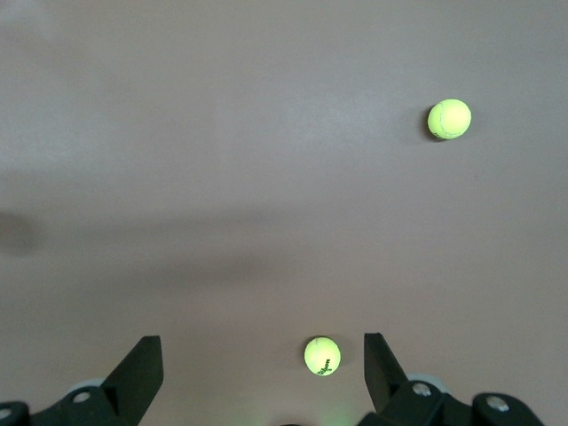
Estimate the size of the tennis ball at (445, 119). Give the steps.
Actual size ≈ 6.6 cm
Edge pixels: (428, 119), (470, 119)
Apparent size = 470 - 428 = 42 px
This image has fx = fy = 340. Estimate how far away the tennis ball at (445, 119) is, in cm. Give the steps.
Distance = focal length × actual size / apparent size = 340 × 6.6 / 42 = 53.4 cm
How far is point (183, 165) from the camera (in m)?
0.634
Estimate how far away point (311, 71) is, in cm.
60.4
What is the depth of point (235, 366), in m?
0.702
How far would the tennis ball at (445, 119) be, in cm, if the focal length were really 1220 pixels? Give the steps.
Distance = focal length × actual size / apparent size = 1220 × 6.6 / 42 = 191.7 cm
